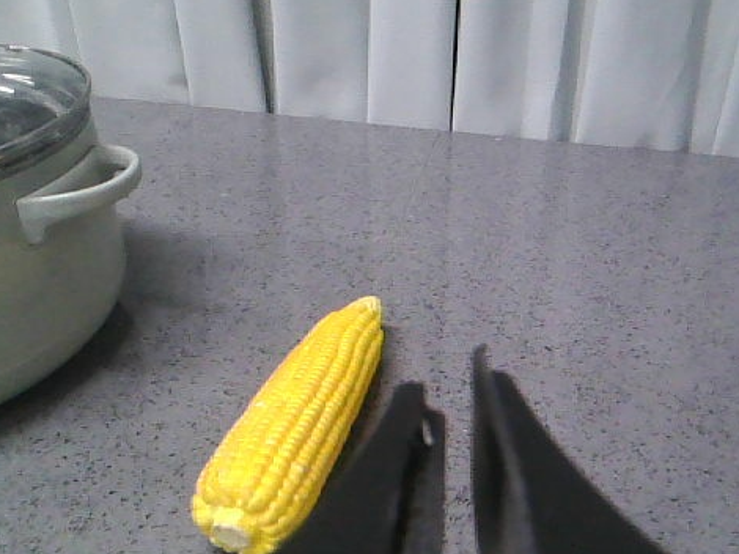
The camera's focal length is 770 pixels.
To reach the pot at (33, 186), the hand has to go left.
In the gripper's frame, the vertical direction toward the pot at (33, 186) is down.
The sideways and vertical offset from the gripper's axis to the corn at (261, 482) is 7.9cm to the left and 14.5cm down.
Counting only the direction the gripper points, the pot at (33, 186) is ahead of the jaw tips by 25.8cm.
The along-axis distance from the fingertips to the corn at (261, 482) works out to 17.0cm.
